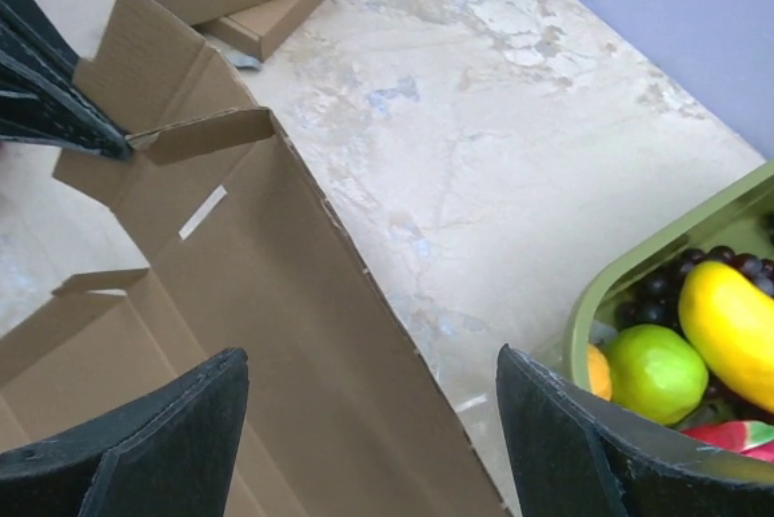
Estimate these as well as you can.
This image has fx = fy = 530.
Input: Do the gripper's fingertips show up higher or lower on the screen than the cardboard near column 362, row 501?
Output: higher
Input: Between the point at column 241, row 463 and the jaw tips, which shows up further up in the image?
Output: the jaw tips
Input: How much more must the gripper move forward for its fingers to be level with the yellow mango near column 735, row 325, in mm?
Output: approximately 120 mm
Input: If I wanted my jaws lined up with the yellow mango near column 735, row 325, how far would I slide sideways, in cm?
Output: 24 cm to the right
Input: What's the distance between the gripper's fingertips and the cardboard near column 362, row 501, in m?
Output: approximately 0.12 m
